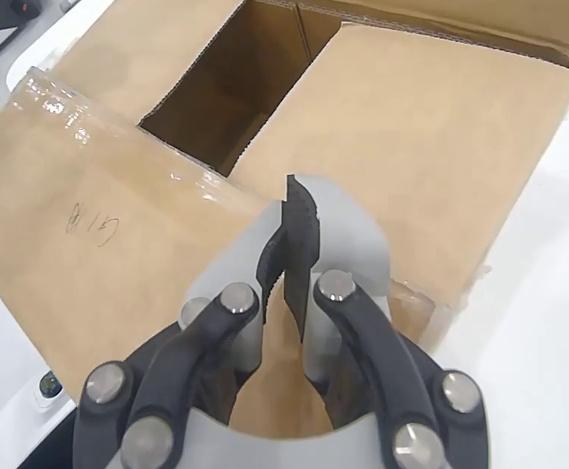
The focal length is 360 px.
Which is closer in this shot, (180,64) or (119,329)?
(119,329)

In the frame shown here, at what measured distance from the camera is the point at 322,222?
0.100 m

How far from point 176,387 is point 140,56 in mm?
224

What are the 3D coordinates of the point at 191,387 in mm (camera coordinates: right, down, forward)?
(-18, 29, 71)

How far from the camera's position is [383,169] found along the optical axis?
0.155 m

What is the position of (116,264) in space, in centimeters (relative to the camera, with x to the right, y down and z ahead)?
(-8.1, 1.5, 17.2)

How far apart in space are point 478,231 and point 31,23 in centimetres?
247.0

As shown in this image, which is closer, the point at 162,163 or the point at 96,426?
the point at 96,426

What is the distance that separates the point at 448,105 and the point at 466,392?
5.01 inches

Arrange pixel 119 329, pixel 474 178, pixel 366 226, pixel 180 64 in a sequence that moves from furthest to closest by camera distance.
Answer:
pixel 180 64 > pixel 119 329 > pixel 474 178 > pixel 366 226

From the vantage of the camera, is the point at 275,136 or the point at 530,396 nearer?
the point at 275,136

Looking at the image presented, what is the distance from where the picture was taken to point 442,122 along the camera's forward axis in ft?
0.499

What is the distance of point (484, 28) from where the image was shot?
0.161 m

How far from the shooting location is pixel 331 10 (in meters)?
0.198

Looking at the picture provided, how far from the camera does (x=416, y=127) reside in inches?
6.14

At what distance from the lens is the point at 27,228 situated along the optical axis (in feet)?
0.645

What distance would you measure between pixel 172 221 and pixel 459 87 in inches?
5.76

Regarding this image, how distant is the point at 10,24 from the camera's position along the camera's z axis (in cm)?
171.2

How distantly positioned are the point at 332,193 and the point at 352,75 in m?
0.102

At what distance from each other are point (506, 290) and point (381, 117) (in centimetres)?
18.1

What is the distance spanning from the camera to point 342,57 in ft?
0.617

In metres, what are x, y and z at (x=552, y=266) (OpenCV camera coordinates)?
(0.197, 0.025, 0.256)

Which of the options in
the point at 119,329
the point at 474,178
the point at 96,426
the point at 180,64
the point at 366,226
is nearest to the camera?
the point at 96,426
